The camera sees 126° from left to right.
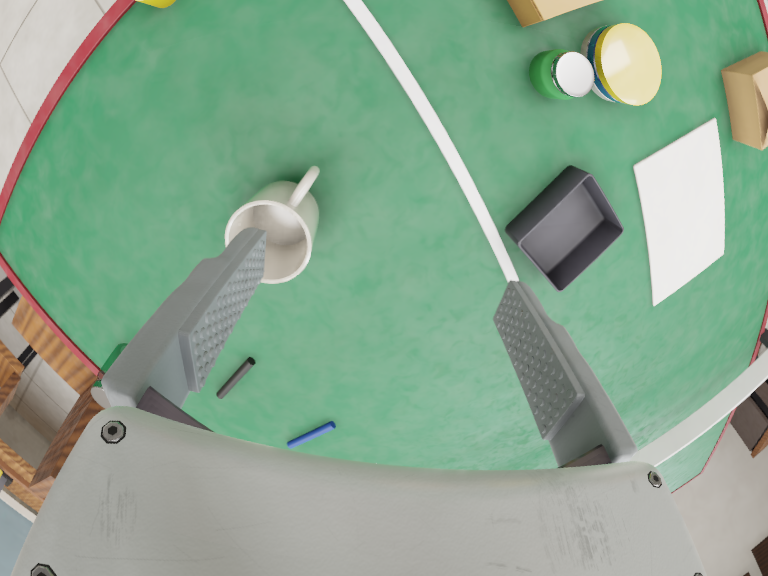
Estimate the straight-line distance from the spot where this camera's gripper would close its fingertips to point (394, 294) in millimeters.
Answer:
329

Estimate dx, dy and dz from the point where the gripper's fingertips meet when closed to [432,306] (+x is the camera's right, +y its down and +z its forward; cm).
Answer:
(6.7, 3.0, 34.3)

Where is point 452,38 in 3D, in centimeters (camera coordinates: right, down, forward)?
(7.5, -27.3, 30.9)

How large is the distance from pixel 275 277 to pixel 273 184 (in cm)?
10.6

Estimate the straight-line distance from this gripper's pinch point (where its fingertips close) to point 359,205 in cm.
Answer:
27.9

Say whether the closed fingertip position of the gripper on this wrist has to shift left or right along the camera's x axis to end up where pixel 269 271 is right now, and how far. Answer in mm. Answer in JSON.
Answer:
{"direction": "left", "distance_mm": 126}

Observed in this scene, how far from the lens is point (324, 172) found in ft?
1.259

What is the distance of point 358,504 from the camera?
3.9cm

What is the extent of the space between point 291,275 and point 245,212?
0.092 m

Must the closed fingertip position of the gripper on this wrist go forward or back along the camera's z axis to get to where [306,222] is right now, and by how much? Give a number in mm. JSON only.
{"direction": "forward", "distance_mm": 181}

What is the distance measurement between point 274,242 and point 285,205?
0.387ft

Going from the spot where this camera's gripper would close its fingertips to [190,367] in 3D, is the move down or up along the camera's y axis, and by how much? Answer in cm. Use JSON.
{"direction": "down", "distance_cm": 2.5}

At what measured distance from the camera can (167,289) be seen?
1.471 feet

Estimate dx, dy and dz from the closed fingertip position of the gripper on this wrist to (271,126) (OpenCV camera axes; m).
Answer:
(-0.128, -0.177, 0.204)

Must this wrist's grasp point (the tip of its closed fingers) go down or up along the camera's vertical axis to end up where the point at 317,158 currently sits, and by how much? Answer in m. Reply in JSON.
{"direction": "up", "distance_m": 0.143}

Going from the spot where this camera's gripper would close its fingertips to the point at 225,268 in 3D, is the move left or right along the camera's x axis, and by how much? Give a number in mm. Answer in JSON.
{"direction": "left", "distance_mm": 52}

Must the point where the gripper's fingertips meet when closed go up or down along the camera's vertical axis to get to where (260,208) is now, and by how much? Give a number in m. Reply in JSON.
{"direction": "up", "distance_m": 0.091}

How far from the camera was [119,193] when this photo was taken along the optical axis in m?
0.367

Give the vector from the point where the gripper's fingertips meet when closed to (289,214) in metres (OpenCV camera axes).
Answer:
(-0.115, -0.084, 0.255)

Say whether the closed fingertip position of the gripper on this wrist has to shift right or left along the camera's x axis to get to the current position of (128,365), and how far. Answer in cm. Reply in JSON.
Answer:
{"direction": "left", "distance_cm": 5.7}
